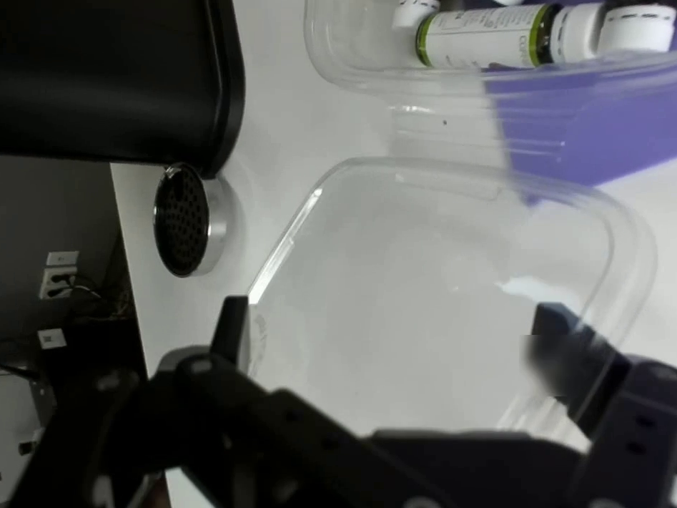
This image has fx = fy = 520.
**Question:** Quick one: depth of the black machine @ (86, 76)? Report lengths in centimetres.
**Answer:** 33.3 centimetres

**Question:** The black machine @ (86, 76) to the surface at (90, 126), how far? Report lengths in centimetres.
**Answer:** 3.3 centimetres

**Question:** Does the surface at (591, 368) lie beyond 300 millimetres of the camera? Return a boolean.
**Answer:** false

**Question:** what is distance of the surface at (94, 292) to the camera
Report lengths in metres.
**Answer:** 2.137 metres

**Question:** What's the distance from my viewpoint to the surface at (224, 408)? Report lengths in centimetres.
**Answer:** 9.6 centimetres

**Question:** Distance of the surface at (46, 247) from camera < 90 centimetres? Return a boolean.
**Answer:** false

